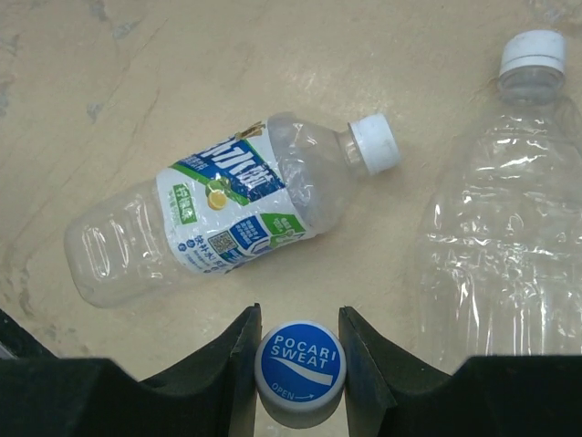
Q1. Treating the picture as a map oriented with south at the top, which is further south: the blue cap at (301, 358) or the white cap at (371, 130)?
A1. The white cap.

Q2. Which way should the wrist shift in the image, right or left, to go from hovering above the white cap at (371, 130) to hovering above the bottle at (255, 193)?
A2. Left.

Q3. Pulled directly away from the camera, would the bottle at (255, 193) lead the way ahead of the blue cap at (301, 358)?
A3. Yes.

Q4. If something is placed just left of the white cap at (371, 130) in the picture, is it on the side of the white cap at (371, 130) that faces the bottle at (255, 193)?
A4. Yes.

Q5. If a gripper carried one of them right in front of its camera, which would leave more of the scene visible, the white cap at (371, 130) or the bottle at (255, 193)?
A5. The white cap.

